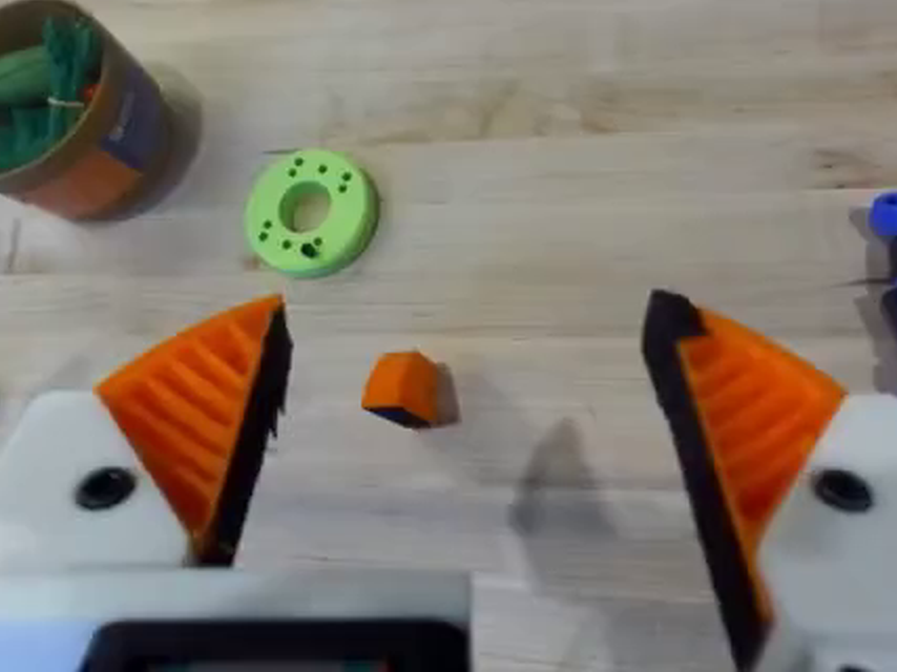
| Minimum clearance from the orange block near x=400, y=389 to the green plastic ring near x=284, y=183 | 3.6 inches |
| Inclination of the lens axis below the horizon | 71° |
